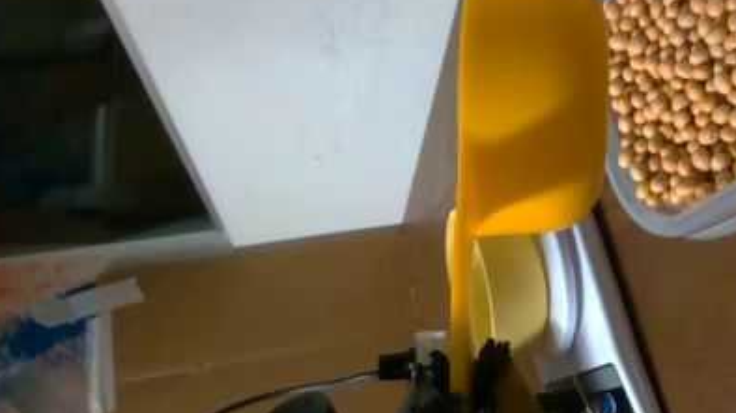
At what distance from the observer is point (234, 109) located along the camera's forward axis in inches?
32.28

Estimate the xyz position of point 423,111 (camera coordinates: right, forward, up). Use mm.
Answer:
(82, 877, 139)

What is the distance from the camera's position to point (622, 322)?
0.366m

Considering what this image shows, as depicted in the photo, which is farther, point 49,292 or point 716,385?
point 49,292

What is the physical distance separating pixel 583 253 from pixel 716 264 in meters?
0.106

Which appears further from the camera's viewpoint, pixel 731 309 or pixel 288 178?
pixel 288 178

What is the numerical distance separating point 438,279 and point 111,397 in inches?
25.31

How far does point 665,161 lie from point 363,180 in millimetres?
868

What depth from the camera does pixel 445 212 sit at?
86.9 centimetres

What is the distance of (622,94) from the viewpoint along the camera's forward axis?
23.0cm

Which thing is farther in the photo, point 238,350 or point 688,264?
point 238,350

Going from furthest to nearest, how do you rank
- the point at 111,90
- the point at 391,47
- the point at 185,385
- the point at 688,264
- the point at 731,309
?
the point at 111,90
the point at 185,385
the point at 391,47
the point at 688,264
the point at 731,309

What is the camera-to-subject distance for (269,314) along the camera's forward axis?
1.219 m

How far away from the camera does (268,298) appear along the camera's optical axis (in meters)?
1.229

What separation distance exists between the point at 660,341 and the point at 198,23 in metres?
0.550

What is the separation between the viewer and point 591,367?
397 mm

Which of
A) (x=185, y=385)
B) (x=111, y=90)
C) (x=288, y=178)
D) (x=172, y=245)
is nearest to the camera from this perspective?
(x=288, y=178)

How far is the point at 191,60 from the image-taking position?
0.722 meters

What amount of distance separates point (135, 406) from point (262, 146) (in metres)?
0.571

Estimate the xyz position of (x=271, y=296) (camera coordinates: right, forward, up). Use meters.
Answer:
(-0.183, 1.231, -0.175)

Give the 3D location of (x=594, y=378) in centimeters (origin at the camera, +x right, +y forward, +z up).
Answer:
(15.3, 39.5, -11.6)

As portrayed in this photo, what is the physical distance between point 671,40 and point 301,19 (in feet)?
1.703

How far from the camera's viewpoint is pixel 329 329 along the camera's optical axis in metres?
1.212
